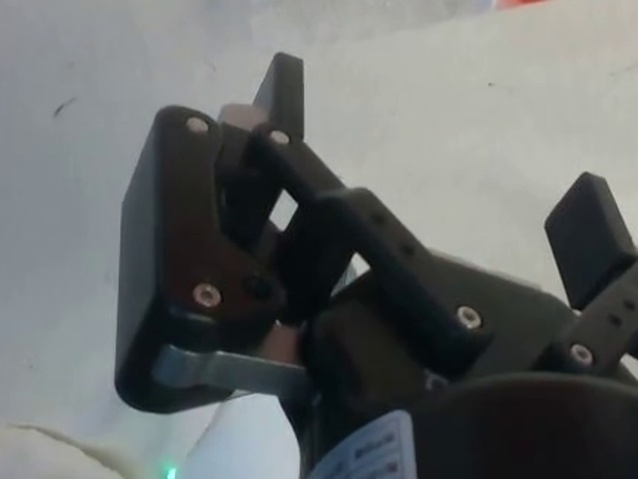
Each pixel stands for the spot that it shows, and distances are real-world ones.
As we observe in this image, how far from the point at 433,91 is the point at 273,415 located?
0.25m

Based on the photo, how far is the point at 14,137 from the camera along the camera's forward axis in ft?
1.56

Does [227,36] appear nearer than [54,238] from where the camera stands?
Yes

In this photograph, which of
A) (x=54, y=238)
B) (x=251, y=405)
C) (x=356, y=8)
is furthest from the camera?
(x=251, y=405)

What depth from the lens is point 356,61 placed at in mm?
470

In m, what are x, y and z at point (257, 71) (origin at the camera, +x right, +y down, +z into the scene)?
(-0.032, -0.086, 0.466)

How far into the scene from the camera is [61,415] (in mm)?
635

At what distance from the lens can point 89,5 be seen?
429mm

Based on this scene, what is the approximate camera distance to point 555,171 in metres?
0.54

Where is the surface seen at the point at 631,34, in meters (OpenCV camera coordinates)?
(0.164, -0.108, 0.481)

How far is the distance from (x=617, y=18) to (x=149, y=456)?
1.381 ft

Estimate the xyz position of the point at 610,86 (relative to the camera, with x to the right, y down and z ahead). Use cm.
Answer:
(16.1, -8.4, 50.3)

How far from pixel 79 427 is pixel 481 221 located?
0.32 meters

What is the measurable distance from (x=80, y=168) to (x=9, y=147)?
0.123 feet

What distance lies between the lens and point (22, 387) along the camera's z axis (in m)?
0.61

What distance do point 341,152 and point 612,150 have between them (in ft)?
0.53

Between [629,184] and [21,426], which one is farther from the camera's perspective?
[21,426]

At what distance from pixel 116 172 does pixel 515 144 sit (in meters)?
0.23

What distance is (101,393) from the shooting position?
2.041ft

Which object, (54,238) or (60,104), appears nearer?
(60,104)

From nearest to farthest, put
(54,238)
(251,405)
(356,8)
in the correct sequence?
1. (356,8)
2. (54,238)
3. (251,405)

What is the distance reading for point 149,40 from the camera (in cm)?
44.6

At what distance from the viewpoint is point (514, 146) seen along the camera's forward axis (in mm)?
523
